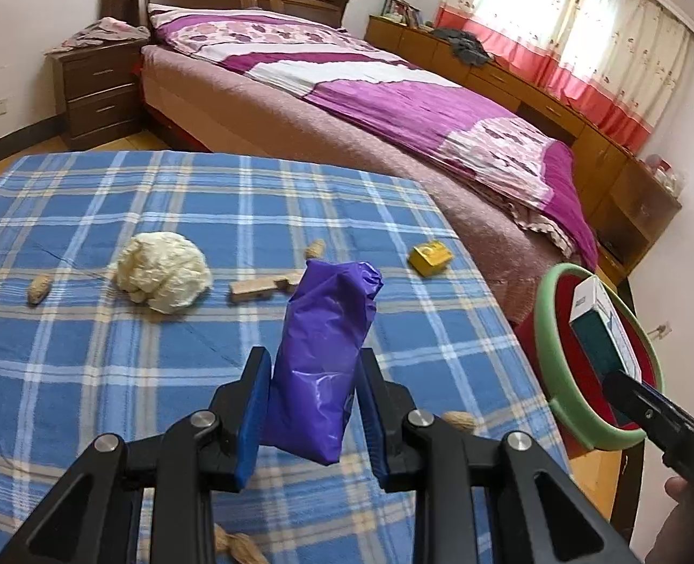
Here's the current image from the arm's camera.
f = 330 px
[INFO] excess range of the crumpled white paper ball at [164, 270] relative to the crumpled purple plastic wrapper at [328, 346] (centimetres): 6.9
[INFO] the yellow carton scrap at [431, 258] z distance from camera (centimetres): 30.7
[INFO] depth separation the spot at [406, 119] to the spot at [335, 12] (centimetres): 132.0
[INFO] which nearer the spot at [174, 33] or the spot at [199, 281]: spot at [199, 281]
[INFO] the crumpled white paper ball at [164, 270] distance from the spot at [174, 33] (centimetres): 161.7
